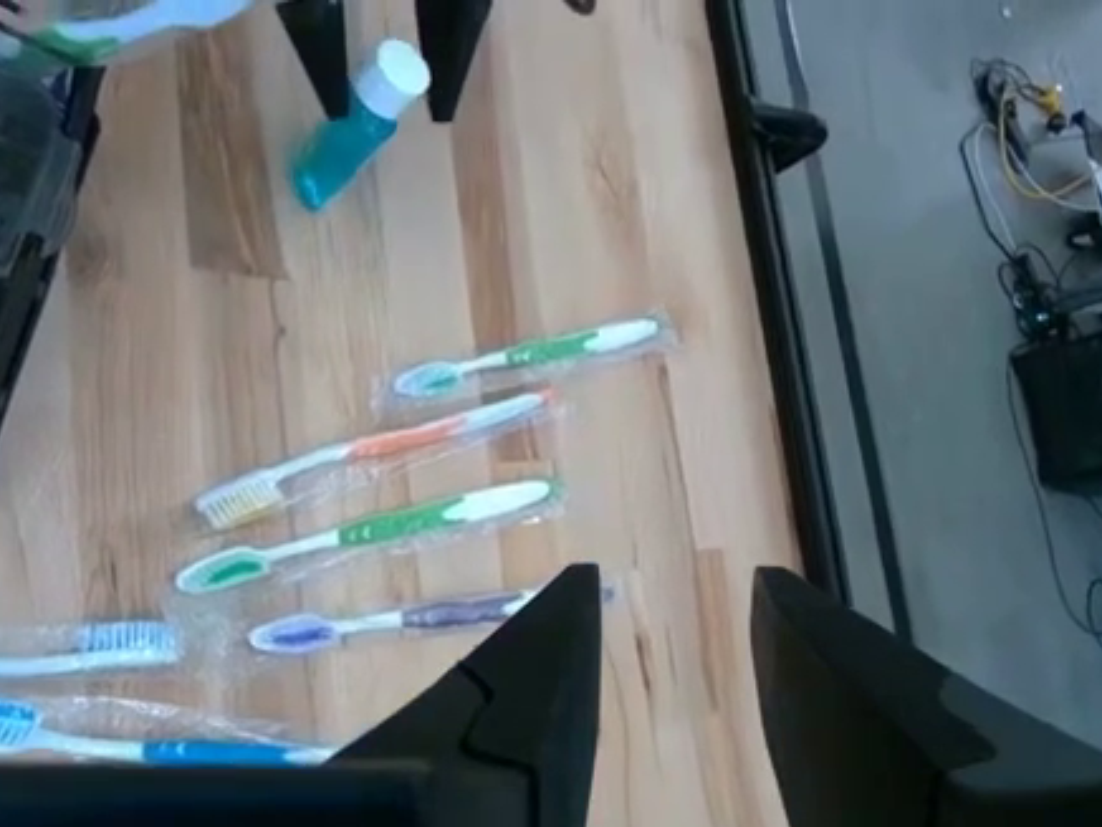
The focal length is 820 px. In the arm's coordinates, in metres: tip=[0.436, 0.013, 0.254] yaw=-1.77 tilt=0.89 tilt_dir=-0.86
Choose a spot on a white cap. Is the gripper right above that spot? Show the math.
White cap: pixel (393, 79)
Going straight down, the gripper lands at: (207, 669)
Offset right in the picture ≈ 0.014 m
Offset up in the picture ≈ 0.212 m
Picture right, in the arm's axes = (cos(yaw), sin(yaw)) = (cos(-1.77), sin(-1.77)) = (-0.198, -0.980)
Picture up, in the arm's axes = (-sin(yaw), cos(yaw)) = (0.980, -0.198)
Move = offset right · picture right + offset up · picture up = 0.014 · (-0.198, -0.980) + 0.212 · (0.980, -0.198) = (0.205, -0.056) m
Goal = tip + move = (0.436, 0.013) + (0.205, -0.056) = (0.641, -0.043) m
Distance to move = √(0.205² + (-0.056)²) = 0.213 m
Lined up (within 0.02 m)? 0.213 ≥ 0.02, so no
